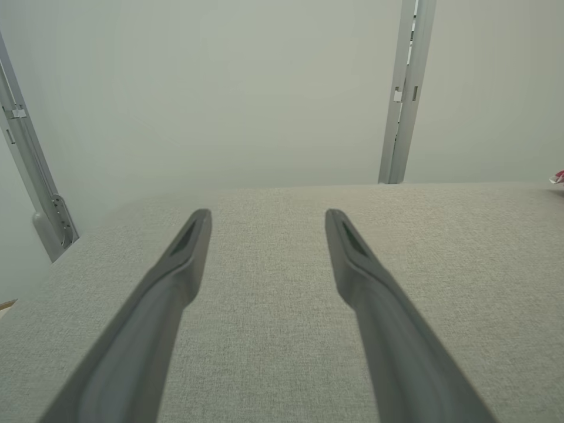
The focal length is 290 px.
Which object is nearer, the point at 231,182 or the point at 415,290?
the point at 415,290

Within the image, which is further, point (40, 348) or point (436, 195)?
point (436, 195)

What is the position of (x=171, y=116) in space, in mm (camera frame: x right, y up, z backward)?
(-293, 252, -733)

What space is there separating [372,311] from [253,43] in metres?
0.729

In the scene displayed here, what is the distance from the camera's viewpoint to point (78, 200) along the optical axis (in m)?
0.838

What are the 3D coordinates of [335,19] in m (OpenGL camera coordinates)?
(0.122, 0.438, -0.650)

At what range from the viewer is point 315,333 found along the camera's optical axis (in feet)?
0.838

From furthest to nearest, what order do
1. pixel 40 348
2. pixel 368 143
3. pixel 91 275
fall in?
pixel 368 143 → pixel 91 275 → pixel 40 348

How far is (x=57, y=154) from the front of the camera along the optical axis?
0.760m

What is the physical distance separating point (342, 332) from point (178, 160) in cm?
68.5

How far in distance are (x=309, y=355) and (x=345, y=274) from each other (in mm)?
179

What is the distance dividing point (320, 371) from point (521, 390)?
14.5cm

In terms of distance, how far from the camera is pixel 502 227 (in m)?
0.386

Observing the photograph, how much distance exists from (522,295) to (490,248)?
72 mm

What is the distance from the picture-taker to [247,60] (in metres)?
0.680

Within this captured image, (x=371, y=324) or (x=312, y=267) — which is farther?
(x=312, y=267)

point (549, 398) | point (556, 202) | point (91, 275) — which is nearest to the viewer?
point (549, 398)

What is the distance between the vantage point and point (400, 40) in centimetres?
67.9

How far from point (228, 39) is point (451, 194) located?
1.884ft

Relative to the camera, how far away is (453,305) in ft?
0.914

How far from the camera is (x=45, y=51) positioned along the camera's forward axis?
63.0cm

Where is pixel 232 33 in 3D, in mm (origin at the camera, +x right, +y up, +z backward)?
(-114, 418, -649)

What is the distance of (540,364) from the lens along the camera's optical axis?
23.2 cm
